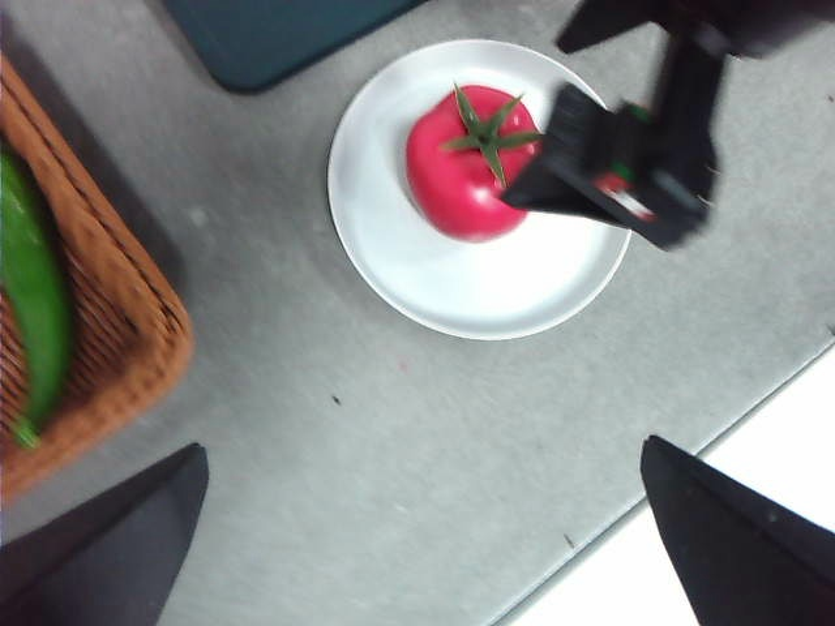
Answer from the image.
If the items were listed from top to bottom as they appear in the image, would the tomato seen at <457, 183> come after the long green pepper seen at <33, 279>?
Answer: no
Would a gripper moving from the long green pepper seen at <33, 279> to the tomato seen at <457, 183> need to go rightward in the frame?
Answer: yes
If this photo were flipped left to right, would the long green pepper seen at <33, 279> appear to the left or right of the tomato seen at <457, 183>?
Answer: right
